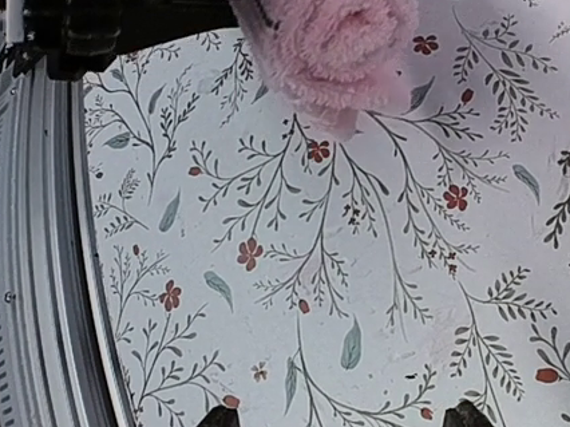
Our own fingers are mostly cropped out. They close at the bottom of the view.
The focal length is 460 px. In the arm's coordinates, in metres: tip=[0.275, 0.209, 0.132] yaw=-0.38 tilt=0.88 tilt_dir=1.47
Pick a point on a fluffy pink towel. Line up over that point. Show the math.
Fluffy pink towel: at (323, 2)
Where the gripper would land: (425, 394)
Gap right in the picture: about 0.000 m
Gap up in the picture: about 0.117 m
Picture right, in the arm's axes = (cos(yaw), sin(yaw)) = (cos(-0.38), sin(-0.38)) = (0.929, -0.371)
Picture up, in the arm's axes = (-sin(yaw), cos(yaw)) = (0.371, 0.929)
Move = gap right * picture right + gap up * picture up = 0.000 * (0.929, -0.371) + 0.117 * (0.371, 0.929) = (0.043, 0.109) m
Goal = tip + move = (0.275, 0.209) + (0.043, 0.109) = (0.318, 0.318) m
Distance to move = sqrt(0.043^2 + 0.109^2) = 0.117 m
Lined up before the move (within 0.02 m)? 0.117 >= 0.02, so no
